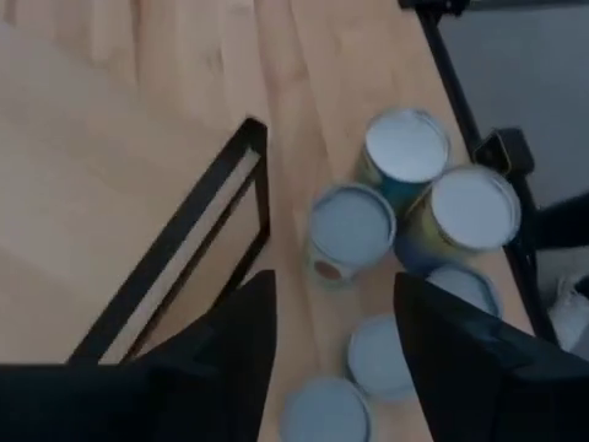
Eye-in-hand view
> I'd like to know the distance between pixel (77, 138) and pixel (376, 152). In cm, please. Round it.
roughly 19 cm
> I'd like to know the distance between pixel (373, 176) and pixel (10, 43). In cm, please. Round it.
roughly 25 cm
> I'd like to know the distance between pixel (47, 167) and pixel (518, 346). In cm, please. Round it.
roughly 24 cm
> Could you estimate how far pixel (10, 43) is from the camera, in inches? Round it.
Its depth is about 10 in.
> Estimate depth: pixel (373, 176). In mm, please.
Approximately 301 mm.
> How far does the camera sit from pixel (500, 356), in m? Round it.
The camera is 0.06 m from pixel (500, 356).
